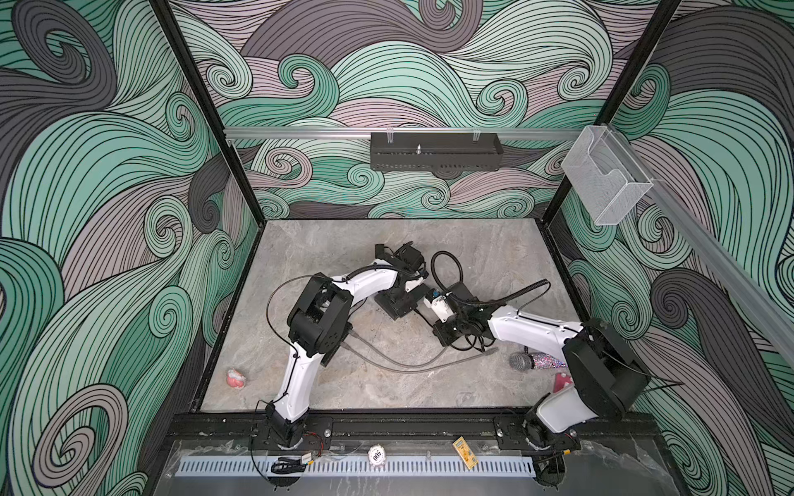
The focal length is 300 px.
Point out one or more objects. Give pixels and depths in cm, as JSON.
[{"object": "upper grey ethernet cable", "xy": [380, 352], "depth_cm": 88.6}, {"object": "yellow tag", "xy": [471, 459], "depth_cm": 70.2}, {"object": "red yellow wire bundle", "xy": [322, 447], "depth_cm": 71.8}, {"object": "white slotted cable duct", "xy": [383, 466], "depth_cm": 70.6}]
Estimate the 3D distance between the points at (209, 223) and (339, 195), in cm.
48.1
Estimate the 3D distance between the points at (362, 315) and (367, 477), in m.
0.41
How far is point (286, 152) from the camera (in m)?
1.06
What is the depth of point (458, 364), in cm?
86.6
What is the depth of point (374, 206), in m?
1.24
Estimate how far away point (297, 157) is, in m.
1.08
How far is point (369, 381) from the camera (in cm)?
83.8
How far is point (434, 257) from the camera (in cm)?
81.5
